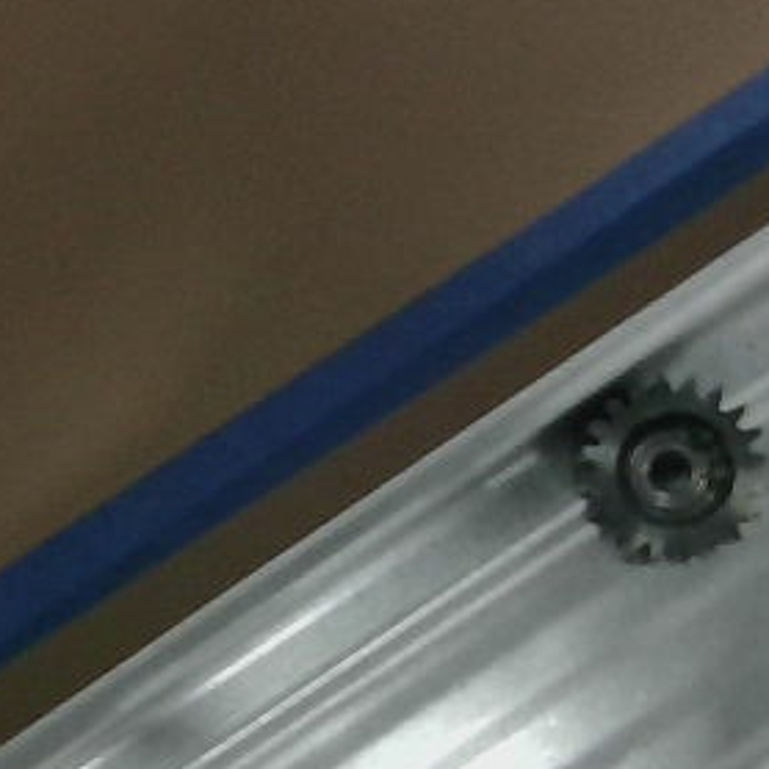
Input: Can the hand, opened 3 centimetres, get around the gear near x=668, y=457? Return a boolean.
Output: true
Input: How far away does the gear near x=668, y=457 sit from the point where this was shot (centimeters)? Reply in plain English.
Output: Estimated at 15 centimetres.
